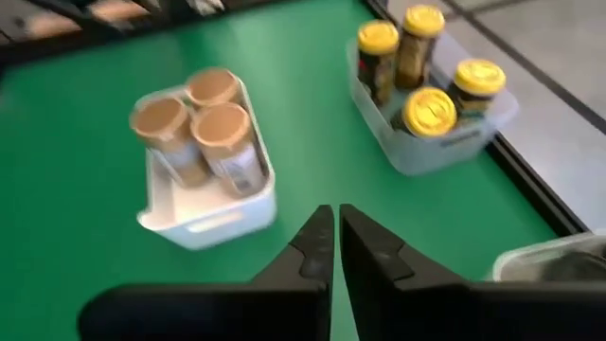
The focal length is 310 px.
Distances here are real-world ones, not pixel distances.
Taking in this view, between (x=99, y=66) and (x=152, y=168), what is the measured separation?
14.30 inches

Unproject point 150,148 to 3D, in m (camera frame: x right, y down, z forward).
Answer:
(-0.166, -0.023, 0.336)

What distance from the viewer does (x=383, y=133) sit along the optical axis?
394 millimetres

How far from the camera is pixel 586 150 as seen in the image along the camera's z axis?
133.6cm

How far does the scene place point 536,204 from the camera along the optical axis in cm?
35.4

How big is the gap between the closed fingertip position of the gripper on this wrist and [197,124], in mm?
247

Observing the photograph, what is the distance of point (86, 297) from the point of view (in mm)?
341

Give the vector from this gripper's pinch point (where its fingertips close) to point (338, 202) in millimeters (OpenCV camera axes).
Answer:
(35, 23, 273)

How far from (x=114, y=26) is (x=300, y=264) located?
738mm

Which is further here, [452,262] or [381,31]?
[381,31]

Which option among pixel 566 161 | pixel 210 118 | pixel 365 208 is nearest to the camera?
pixel 210 118

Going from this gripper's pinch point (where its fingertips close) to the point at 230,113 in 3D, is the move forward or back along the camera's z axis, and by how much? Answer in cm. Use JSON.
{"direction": "forward", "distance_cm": 21.6}

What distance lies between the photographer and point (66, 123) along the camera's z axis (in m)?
0.506

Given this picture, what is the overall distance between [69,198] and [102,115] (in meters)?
0.159

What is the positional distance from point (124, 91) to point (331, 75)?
365 mm

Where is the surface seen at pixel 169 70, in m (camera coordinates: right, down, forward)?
(-0.244, -0.180, 0.561)

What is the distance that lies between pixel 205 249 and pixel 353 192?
19.2cm

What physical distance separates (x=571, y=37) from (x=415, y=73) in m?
2.029

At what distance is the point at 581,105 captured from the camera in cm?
148.0

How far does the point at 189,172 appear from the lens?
0.373 m

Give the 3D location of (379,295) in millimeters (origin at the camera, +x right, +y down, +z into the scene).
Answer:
(17, 28, 68)

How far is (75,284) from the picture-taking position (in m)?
0.351

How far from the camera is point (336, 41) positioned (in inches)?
22.20

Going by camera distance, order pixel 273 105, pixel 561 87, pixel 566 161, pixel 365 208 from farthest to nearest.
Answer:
pixel 561 87 > pixel 566 161 > pixel 273 105 > pixel 365 208

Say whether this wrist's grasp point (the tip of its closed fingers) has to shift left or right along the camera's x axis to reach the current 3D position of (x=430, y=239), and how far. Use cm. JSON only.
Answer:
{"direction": "right", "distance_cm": 13.5}

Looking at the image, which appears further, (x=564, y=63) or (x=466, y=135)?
(x=564, y=63)

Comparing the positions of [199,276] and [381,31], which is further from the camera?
[381,31]
